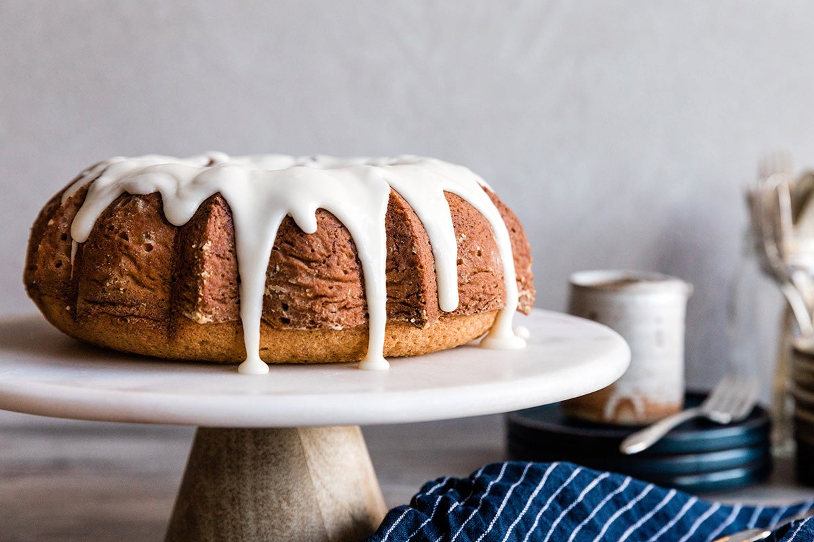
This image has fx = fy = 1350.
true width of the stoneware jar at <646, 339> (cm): 7.7
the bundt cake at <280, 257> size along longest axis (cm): 24.6
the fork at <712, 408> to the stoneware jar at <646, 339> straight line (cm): 7.8
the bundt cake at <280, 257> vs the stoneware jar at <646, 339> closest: bundt cake
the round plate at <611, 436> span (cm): 17.1
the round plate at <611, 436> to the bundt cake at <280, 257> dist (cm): 31.4
